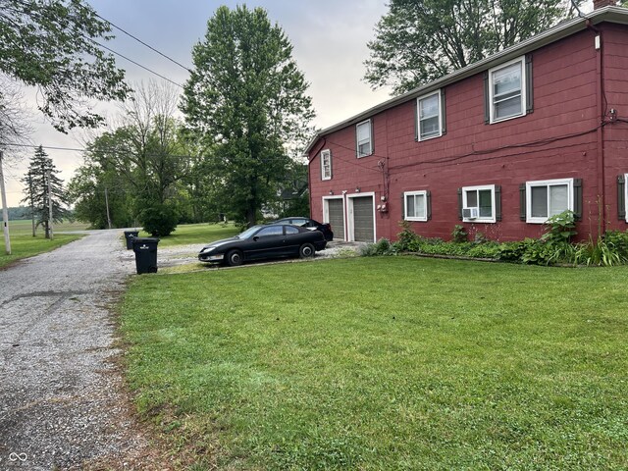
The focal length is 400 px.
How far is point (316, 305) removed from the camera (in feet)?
20.2

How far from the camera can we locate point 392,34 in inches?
1009

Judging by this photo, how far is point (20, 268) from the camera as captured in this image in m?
13.8

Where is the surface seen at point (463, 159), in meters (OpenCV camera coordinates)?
(4.65, -2.37, 12.52)

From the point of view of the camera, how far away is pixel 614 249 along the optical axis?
8.67 meters

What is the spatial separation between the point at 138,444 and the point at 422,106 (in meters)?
13.9

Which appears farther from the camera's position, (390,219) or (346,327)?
(390,219)

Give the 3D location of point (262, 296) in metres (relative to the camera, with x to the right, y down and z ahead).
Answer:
(-0.90, 1.07, 7.05)

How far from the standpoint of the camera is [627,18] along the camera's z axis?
8.70 meters

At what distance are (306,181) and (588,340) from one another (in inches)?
1134

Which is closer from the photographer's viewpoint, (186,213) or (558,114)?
(558,114)

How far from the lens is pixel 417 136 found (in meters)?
14.4

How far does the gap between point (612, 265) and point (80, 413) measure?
962 centimetres

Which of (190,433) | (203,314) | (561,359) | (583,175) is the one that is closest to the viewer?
(190,433)

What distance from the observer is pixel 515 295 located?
6.14 metres

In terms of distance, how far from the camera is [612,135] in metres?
8.96

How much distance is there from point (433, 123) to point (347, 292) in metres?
8.93

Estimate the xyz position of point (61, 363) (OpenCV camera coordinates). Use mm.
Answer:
(-2637, 1336, 4199)

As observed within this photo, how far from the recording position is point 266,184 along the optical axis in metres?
28.1

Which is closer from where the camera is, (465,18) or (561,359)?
(561,359)

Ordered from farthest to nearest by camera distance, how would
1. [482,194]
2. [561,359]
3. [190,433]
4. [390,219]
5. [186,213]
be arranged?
[186,213] → [390,219] → [482,194] → [561,359] → [190,433]

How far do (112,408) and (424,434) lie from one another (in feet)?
7.68

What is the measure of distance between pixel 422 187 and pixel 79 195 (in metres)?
62.9
